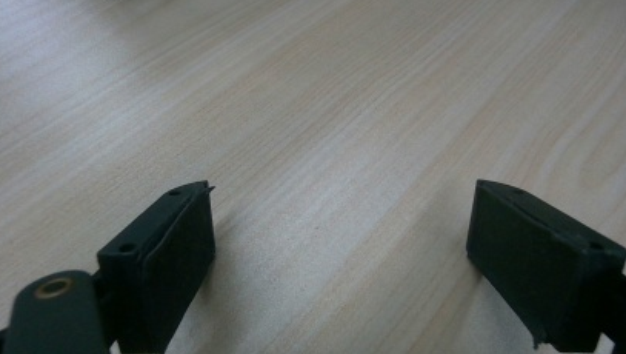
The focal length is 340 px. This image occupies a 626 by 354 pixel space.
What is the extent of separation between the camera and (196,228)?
0.08 m

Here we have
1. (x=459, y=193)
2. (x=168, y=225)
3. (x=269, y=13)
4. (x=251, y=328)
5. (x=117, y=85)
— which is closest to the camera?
(x=168, y=225)

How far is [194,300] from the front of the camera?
9.6cm

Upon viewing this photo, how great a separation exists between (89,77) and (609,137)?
0.21m

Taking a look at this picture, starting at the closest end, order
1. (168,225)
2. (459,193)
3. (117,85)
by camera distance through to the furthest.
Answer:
1. (168,225)
2. (459,193)
3. (117,85)

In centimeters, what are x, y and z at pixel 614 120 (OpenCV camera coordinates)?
(11.8, -2.2, 12.9)

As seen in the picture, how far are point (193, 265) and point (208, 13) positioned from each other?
131 millimetres

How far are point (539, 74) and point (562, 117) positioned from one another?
23 millimetres

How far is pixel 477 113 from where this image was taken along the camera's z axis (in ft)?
0.43

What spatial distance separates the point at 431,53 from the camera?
0.482 ft

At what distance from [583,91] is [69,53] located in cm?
22.0

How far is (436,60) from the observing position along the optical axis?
14.5 cm

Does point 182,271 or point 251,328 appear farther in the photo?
point 251,328

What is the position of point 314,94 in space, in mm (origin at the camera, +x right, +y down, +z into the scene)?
(1, -33, 135)

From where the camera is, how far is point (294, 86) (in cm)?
13.7

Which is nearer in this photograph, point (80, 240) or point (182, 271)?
point (182, 271)

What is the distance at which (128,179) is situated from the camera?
0.380 feet

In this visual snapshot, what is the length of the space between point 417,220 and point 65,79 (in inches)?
5.95

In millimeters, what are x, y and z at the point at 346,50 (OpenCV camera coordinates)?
(15, -56, 147)

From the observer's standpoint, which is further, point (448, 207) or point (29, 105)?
point (29, 105)

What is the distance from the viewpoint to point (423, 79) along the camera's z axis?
0.14 metres

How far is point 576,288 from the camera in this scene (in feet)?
0.20

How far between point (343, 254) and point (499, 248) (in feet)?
0.14
